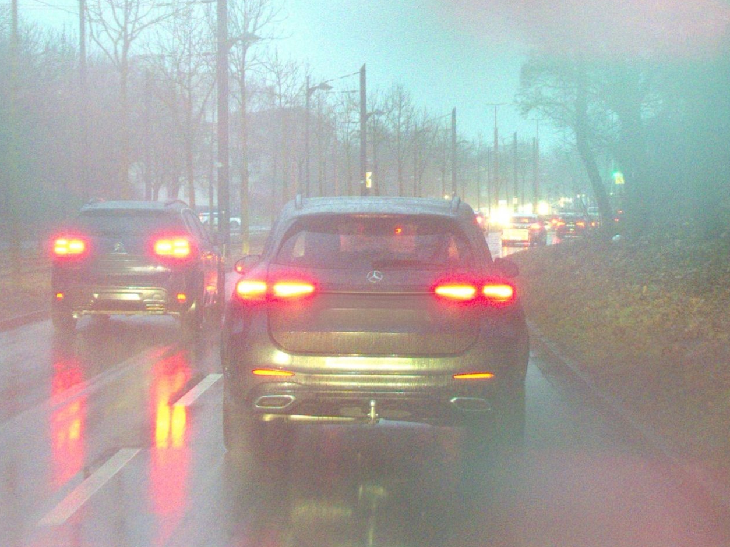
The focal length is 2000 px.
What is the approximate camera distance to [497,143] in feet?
36.9

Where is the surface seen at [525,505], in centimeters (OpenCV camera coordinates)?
(89, 128, 1113)

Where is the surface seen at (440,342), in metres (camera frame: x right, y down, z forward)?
(0.43, 0.39, 11.23)

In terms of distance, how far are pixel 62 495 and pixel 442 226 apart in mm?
2608

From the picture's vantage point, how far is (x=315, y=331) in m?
11.2

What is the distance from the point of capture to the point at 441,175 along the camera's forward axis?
1126cm

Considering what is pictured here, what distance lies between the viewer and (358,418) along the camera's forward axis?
11.2 metres

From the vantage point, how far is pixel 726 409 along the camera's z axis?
13079 millimetres

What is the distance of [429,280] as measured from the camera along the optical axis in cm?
1123

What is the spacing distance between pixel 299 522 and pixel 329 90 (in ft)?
7.89

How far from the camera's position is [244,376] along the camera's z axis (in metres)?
11.3

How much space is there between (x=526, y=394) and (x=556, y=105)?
162cm

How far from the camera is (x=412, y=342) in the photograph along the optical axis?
11.3m

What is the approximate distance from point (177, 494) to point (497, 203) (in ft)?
7.90

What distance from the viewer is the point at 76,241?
2384 centimetres

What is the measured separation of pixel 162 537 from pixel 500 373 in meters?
2.08

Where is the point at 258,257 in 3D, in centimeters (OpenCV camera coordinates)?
(-60, -9, 1126)

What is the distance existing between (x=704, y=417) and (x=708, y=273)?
10951mm
